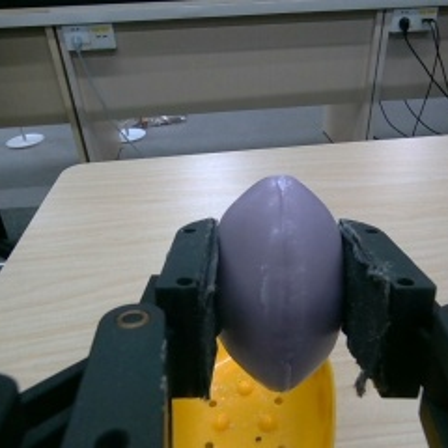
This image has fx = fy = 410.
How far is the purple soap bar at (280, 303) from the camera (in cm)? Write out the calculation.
Actual size ≈ 4.8 cm
Edges: (280, 176), (280, 391)
Apparent size = 391 - 176 = 215 px
Distance from the camera = focal length × actual size / apparent size = 410 × 4.8 / 215 = 9.2 cm
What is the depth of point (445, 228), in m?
0.354
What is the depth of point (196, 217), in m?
0.377
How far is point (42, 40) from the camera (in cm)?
176.7
